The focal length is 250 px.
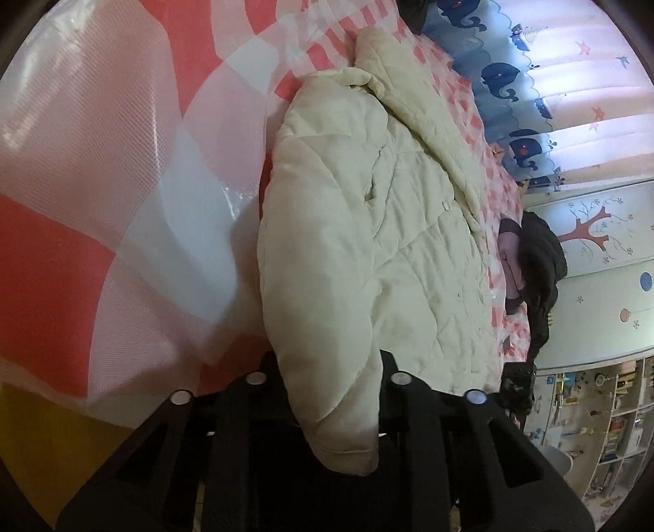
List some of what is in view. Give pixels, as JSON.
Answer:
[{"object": "checked bed cover", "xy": [102, 204]}]

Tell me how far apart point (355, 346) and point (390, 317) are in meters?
0.119

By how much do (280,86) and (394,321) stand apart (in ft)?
0.670

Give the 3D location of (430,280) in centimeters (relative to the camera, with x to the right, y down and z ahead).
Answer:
(11.5, 1.4, 25.6)

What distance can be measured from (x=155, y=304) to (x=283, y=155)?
9.6cm

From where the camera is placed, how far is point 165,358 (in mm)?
87

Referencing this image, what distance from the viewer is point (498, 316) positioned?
0.607m

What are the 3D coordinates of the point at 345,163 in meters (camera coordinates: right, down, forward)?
(0.013, -0.062, 0.141)

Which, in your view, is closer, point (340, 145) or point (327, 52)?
point (340, 145)

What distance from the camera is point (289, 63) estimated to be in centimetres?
15.3

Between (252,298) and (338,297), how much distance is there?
4.9 centimetres

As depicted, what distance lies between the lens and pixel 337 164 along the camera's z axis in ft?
0.443

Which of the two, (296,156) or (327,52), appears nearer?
(296,156)

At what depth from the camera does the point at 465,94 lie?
0.715m

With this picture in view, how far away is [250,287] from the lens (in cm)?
11.6

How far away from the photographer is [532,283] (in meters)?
0.729

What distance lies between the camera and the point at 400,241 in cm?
22.7

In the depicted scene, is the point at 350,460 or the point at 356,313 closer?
the point at 350,460
